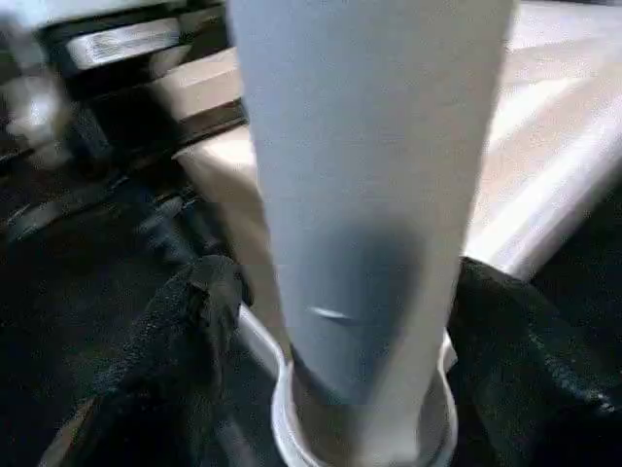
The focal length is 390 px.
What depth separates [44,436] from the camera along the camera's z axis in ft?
0.608

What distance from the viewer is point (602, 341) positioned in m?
0.205

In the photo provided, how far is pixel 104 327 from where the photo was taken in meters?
0.231
